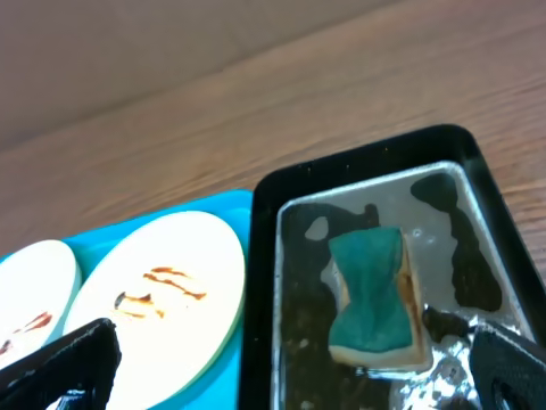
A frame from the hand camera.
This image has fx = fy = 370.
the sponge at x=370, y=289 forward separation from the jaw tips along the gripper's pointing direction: 131 millimetres
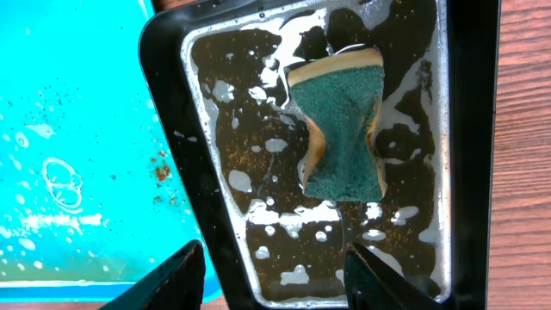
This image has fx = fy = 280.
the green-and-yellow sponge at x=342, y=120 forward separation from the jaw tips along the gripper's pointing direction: 90 millimetres
